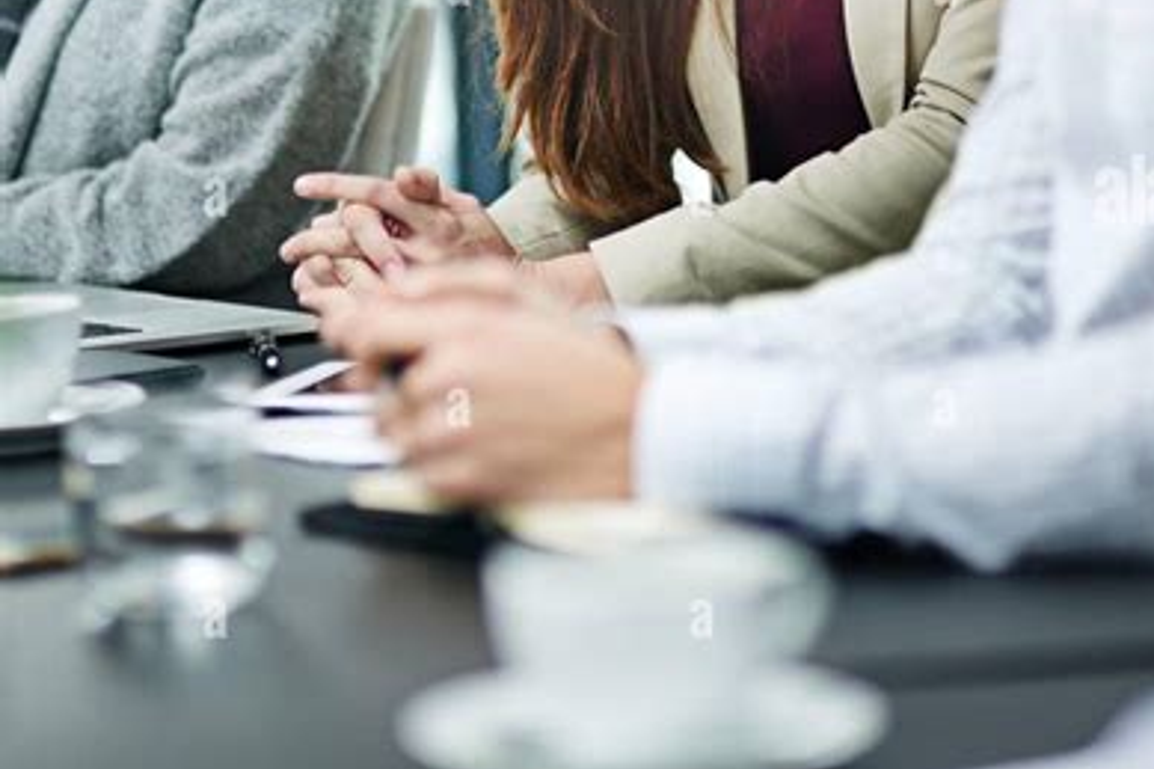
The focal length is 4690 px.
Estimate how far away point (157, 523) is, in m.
1.600
